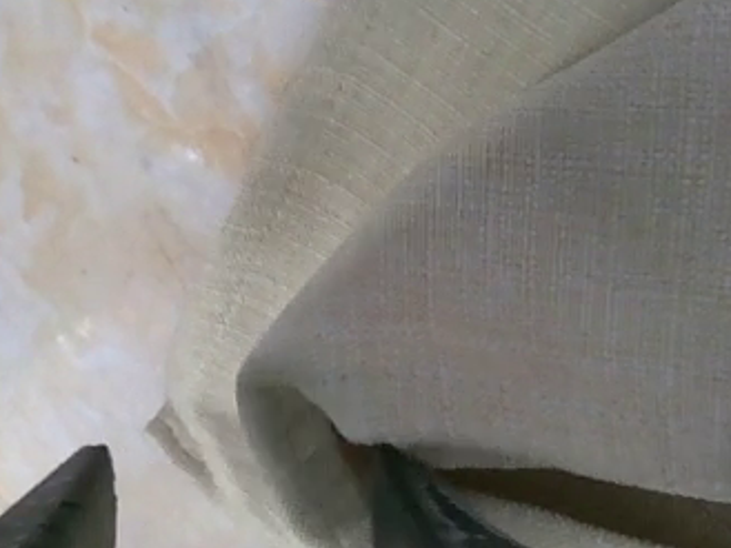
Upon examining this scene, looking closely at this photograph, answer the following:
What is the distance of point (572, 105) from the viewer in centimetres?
12.9

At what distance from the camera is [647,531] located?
0.151m

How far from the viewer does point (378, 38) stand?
0.166m

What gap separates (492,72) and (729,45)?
0.044m

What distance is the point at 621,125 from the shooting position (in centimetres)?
12.8

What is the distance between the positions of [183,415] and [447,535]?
0.130m

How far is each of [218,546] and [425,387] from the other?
0.414 feet

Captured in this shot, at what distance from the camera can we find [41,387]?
0.846 ft

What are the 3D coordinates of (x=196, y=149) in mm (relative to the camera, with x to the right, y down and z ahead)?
(-35, -25, 197)

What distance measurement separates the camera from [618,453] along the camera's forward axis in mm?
134

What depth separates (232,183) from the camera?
0.195 m

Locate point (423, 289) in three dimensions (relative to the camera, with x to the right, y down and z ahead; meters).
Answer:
(0.008, 0.002, 0.134)

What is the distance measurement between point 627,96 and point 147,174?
0.113 metres

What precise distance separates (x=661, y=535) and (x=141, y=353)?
12.9cm

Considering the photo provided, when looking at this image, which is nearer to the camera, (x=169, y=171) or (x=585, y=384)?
(x=585, y=384)

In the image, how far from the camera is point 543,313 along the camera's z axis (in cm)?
13.3

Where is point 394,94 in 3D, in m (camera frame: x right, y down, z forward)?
(0.004, -0.031, 0.169)

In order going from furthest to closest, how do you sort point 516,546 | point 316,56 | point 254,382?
1. point 316,56
2. point 254,382
3. point 516,546

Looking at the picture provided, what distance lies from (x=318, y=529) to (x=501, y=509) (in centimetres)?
3.1

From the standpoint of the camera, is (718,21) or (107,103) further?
(107,103)

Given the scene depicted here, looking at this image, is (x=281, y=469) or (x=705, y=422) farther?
(x=281, y=469)

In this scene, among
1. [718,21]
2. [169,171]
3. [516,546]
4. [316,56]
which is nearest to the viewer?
[516,546]

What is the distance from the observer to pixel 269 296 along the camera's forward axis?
7.77 inches
